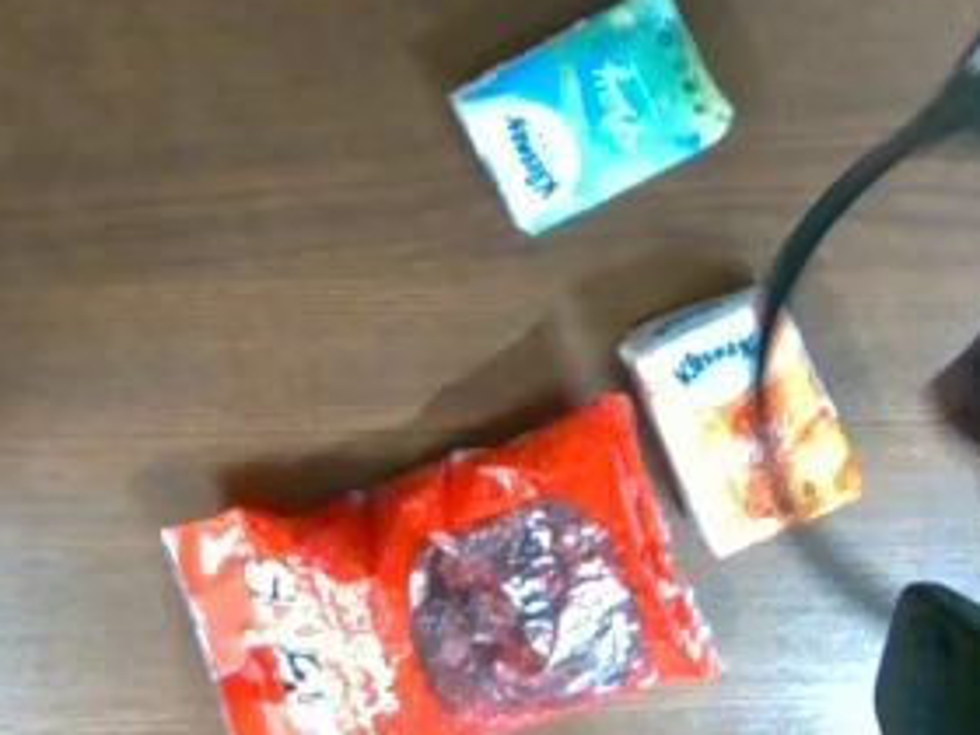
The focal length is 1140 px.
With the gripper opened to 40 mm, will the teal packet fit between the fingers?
nope
